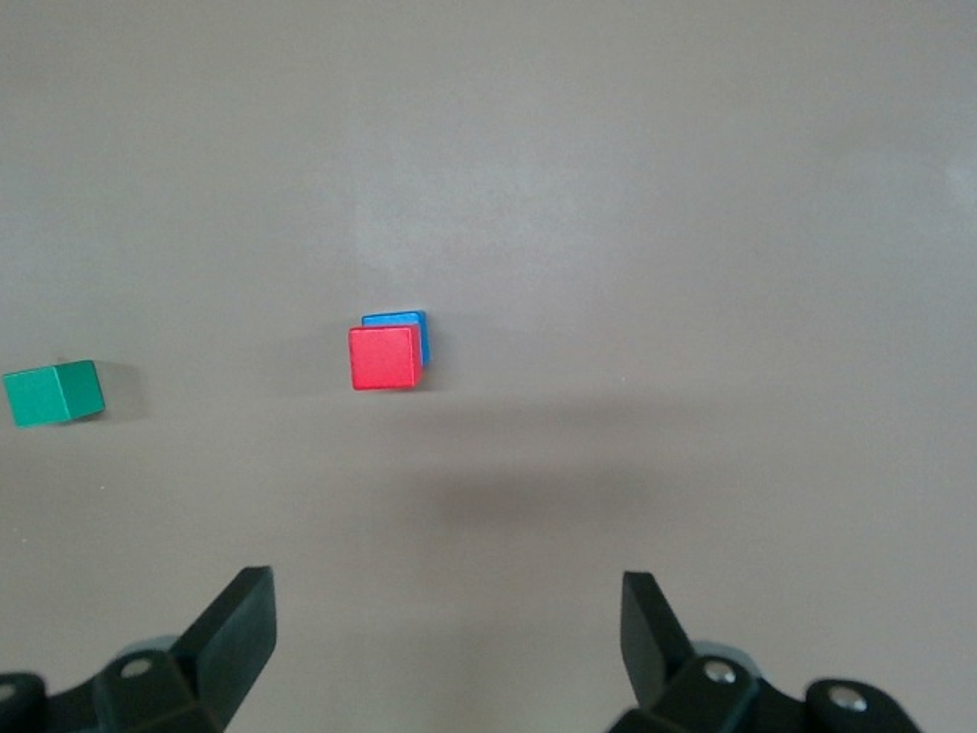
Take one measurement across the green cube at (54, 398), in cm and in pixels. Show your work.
Actual size ≈ 5.0 cm
Endpoints: (48, 367), (59, 422)
Size in pixels = √((59 − 48)² + (422 − 367)²) = 56 px
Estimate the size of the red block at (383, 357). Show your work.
Actual size ≈ 5.5 cm
Endpoints: (351, 359), (421, 356)
Size in pixels = √((421 − 351)² + (359 − 356)²) = 70 px
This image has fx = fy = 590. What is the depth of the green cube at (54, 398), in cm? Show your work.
Depth = focal length × actual size / size in pixels = 590 × 5.0 / 56 = 52.7 cm
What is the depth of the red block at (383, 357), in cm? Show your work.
Depth = focal length × actual size / size in pixels = 590 × 5.5 / 70 = 46.4 cm
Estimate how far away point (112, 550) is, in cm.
58.2
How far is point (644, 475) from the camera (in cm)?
57.0
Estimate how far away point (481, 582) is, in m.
0.58
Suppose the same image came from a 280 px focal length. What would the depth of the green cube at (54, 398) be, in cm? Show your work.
Depth = focal length × actual size / size in pixels = 280 × 5.0 / 56 = 25.0 cm
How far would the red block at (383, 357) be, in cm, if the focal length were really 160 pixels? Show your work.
Depth = focal length × actual size / size in pixels = 160 × 5.5 / 70 = 12.6 cm
